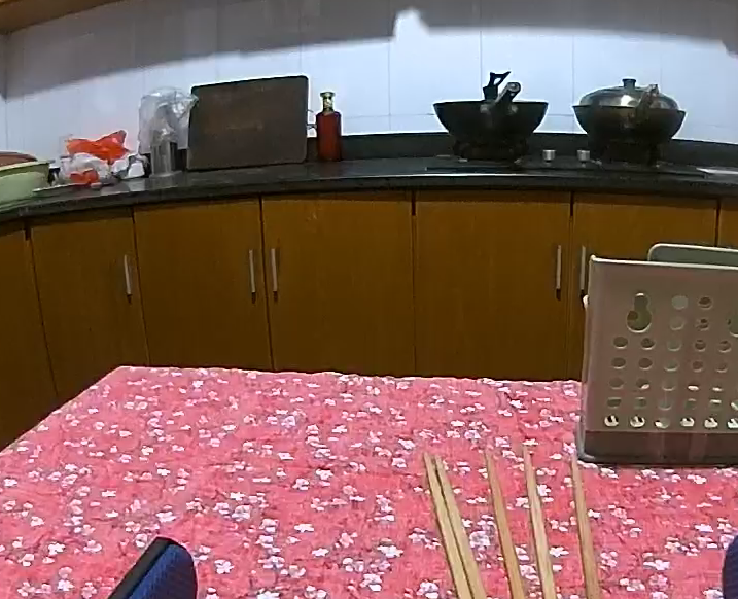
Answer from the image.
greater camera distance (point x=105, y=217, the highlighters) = highlighters not found
perforated utensil holder in view = yes
deeper of point x=81, y=320 and point x=120, y=556 = point x=81, y=320
